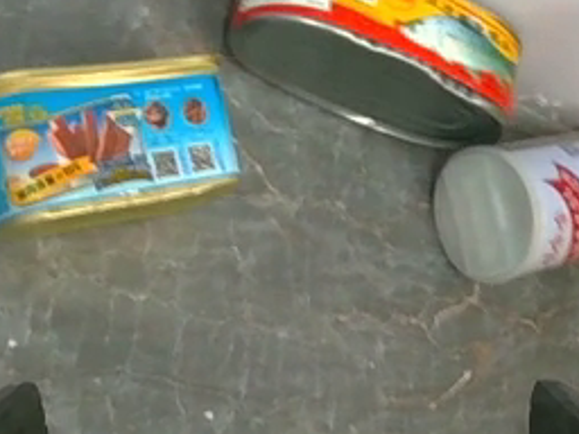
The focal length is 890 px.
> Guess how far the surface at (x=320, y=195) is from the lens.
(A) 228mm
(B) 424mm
(B)
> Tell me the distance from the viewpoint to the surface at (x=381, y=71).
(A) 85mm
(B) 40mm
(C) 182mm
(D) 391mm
(D)
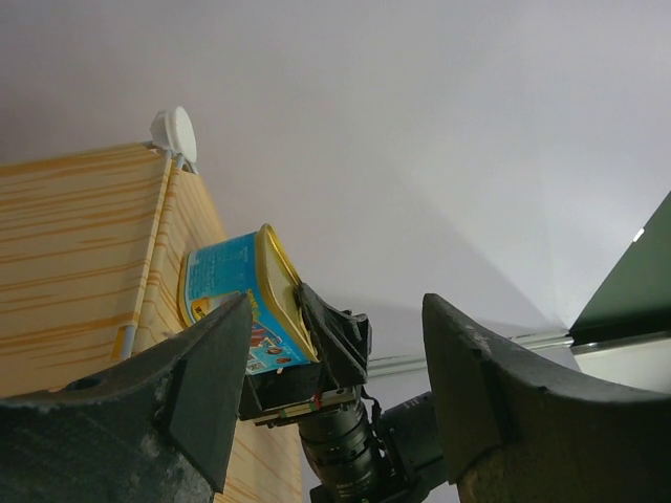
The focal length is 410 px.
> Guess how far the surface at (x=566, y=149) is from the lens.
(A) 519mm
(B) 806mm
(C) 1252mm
(A)
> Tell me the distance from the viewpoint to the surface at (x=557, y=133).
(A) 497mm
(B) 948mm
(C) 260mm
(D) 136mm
(A)
